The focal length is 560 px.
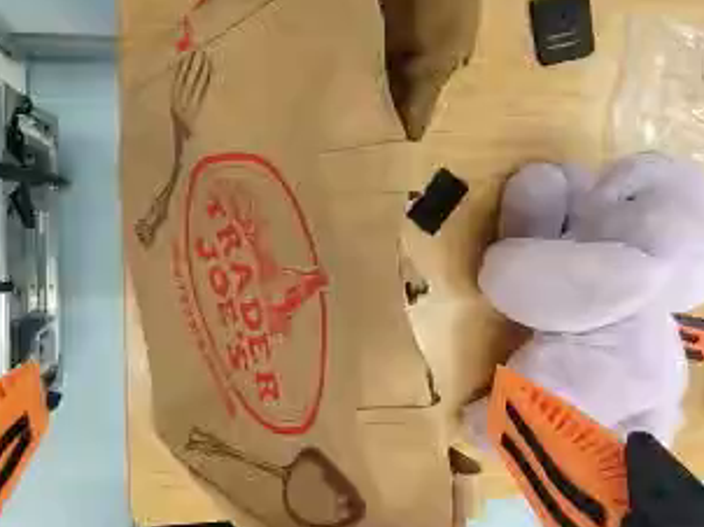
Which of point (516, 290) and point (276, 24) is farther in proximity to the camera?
point (516, 290)

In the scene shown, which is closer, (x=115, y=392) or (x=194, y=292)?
(x=194, y=292)

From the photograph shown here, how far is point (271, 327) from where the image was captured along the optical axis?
35.1 centimetres

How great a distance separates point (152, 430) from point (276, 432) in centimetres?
21.5

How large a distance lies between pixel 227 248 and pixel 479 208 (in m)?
0.307

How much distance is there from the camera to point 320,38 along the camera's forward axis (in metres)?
0.243

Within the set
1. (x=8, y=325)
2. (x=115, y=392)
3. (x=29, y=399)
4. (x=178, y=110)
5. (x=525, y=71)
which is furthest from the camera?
(x=115, y=392)

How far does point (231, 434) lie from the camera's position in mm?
402

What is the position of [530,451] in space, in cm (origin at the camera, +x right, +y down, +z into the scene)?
(4.8, 5.2, 16.3)

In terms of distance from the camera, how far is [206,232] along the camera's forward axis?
1.277ft

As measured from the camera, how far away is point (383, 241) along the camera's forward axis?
9.47 inches

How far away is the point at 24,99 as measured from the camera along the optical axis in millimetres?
808

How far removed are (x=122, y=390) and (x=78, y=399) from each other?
0.097m

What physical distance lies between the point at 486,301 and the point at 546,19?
0.944ft

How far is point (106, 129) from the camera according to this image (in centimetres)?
110.5

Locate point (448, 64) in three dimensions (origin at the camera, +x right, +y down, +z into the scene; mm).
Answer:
(41, -86, 249)

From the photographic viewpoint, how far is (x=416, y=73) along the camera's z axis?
258mm

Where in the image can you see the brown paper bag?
(257,264)
